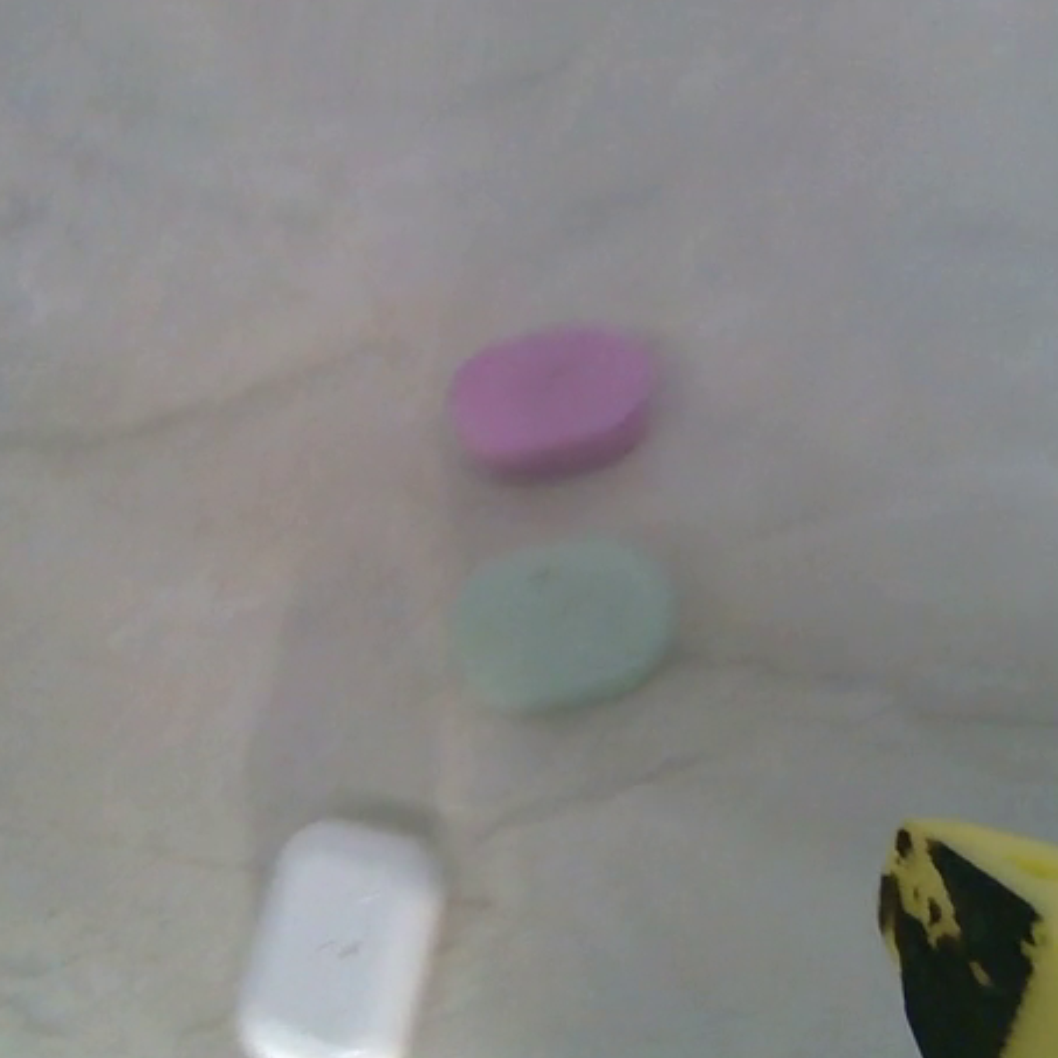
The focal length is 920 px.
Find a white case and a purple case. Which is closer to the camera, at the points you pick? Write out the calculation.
White case: at (343, 949), depth ≈ 22.3 cm
Purple case: at (551, 399), depth ≈ 26.5 cm
Comparison: 22.3 < 26.5
Closer to the camera: white case
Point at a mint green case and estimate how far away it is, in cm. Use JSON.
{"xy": [562, 625], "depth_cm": 23.4}
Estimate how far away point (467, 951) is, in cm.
23.1
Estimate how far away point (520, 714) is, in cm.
25.3
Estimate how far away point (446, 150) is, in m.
0.359
